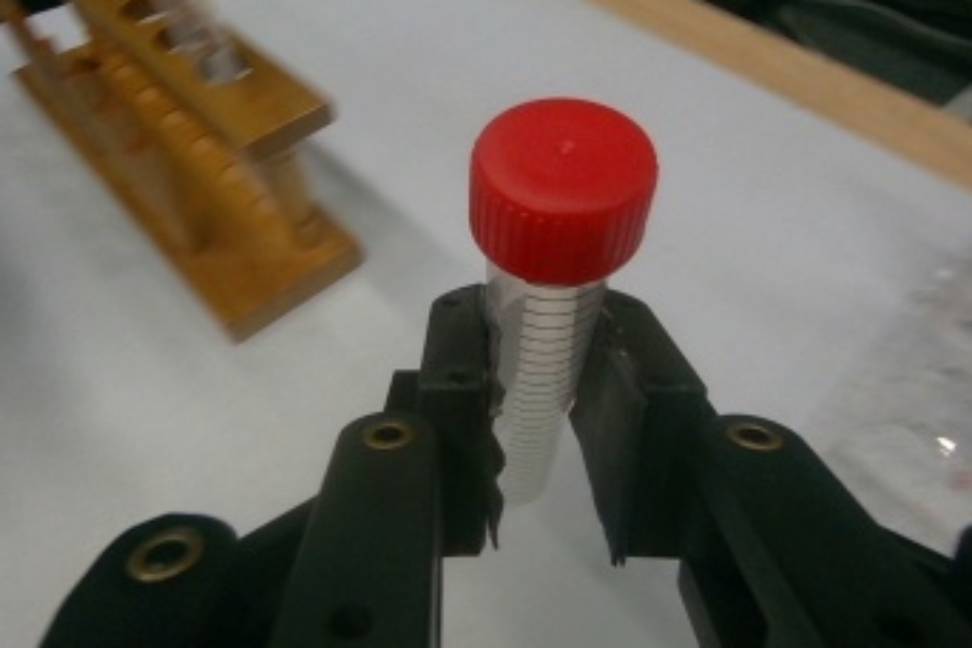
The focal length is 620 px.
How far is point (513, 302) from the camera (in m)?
0.07
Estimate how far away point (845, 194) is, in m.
0.31
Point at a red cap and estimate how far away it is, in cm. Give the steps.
Pixel: (564, 166)
Edge pixels: (470, 193), (652, 193)
Apparent size = 652 - 470 = 182 px
Real size ~ 1.6 cm
Distance from the camera = focal length * real size / apparent size = 620 * 1.6 / 182 = 5.5 cm
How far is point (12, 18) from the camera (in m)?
0.29
